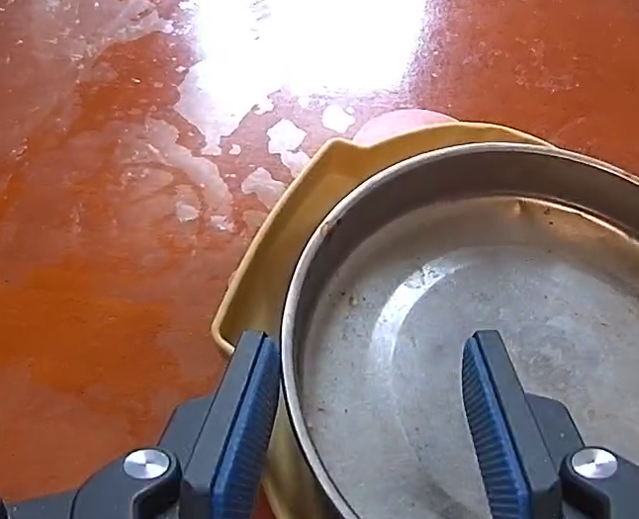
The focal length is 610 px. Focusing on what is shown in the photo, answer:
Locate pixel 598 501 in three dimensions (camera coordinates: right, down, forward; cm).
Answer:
(3.6, 3.4, 7.1)

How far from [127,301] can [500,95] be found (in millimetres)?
181

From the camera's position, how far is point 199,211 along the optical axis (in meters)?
0.217

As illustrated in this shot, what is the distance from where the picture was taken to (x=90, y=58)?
26.0 centimetres

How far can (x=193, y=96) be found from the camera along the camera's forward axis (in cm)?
24.8

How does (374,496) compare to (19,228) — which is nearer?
(374,496)

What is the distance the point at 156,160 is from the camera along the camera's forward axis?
22.8 centimetres

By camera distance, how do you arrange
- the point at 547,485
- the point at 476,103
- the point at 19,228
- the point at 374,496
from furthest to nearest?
the point at 476,103 > the point at 19,228 > the point at 374,496 > the point at 547,485

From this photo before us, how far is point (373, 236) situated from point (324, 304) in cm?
2.1

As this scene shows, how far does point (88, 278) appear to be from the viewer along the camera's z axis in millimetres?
200

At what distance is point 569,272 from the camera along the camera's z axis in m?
0.145

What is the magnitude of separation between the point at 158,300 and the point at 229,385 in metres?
0.101

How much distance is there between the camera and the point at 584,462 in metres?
0.078

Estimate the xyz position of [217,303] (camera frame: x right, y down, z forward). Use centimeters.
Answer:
(-3.4, 1.5, 19.7)

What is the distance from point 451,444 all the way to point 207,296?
100 mm

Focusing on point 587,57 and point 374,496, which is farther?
point 587,57

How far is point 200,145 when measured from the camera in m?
0.233

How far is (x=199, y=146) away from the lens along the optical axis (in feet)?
0.766

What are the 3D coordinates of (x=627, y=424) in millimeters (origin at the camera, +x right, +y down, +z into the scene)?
(73, 42, 129)

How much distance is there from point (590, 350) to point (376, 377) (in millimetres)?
54

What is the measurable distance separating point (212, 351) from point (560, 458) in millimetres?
127

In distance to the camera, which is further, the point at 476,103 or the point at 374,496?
the point at 476,103

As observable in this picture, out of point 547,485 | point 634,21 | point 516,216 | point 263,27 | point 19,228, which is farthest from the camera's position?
point 634,21
